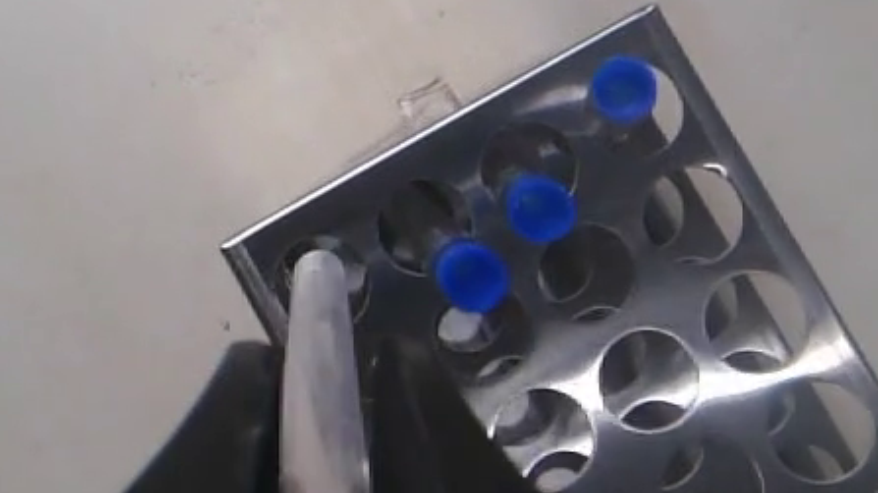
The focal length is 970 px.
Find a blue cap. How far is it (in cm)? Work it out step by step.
Pixel: (623, 85)
Edge pixels: (624, 57), (624, 124)
Span in the image = 124 - 57 = 67 px
Real span ~ 1.2 cm
Depth = focal length * real span / span in the image = 970 * 1.2 / 67 = 17.4 cm
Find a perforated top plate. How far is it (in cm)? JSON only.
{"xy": [666, 372], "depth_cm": 21.0}
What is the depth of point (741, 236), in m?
0.208
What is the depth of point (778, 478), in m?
0.206
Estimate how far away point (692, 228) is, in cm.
21.1
